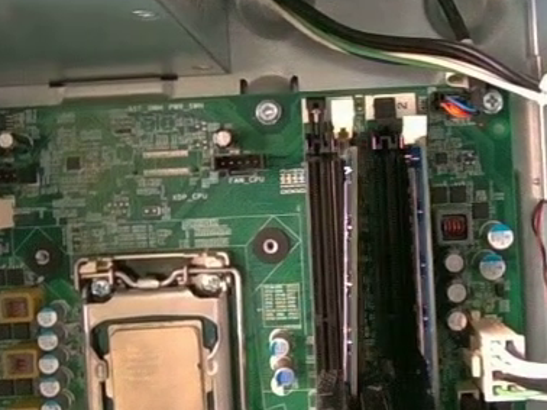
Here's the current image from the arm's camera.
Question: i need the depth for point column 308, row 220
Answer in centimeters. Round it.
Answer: Approximately 19 centimeters.

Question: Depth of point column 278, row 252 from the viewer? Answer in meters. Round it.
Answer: Approximately 0.19 meters.

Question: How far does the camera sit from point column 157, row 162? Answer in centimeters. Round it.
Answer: Approximately 19 centimeters.

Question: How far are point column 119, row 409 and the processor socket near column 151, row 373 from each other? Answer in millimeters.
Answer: Approximately 16 millimeters.

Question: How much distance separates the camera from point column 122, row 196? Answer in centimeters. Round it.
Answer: Approximately 19 centimeters.

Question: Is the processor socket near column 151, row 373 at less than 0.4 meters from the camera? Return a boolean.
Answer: True

